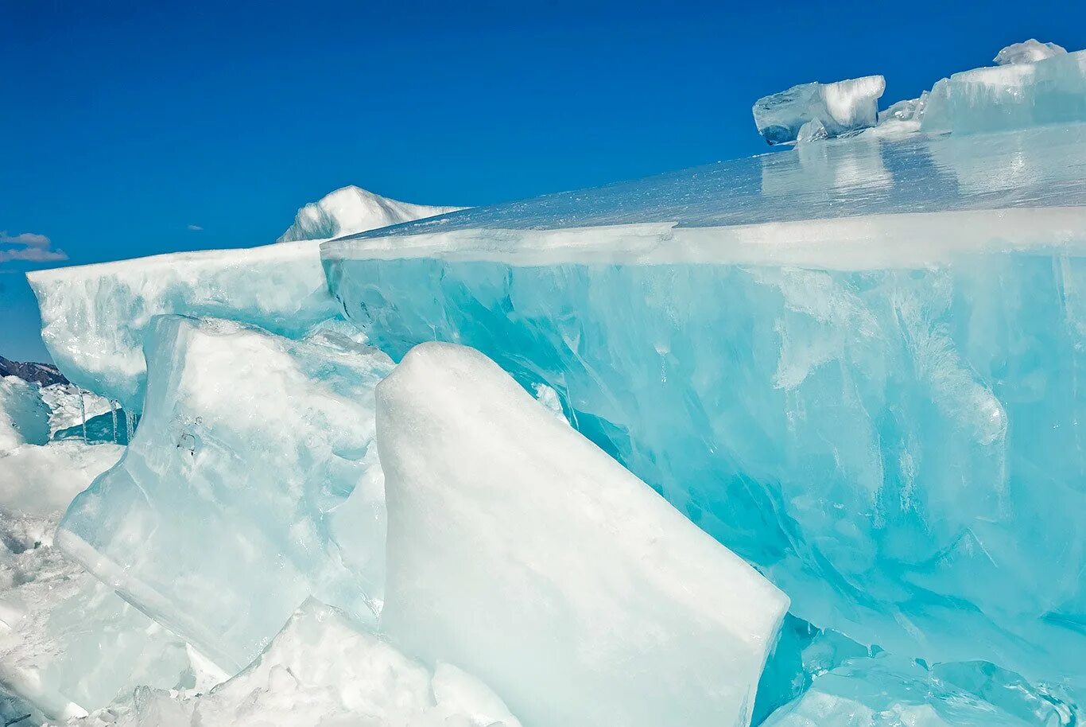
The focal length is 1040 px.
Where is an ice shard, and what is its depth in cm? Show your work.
Position in the image: (243, 486)
Opposite edges: (175, 629), (328, 323)
Apparent size = √((328 - 175)² + (629 - 323)²) = 342 px
Actual size ≈ 85.0 cm
Distance = focal length × actual size / apparent size = 1040 × 85.0 / 342 = 258.5 cm
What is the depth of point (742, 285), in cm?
207.6
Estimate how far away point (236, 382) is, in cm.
266.1
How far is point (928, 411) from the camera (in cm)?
192.1
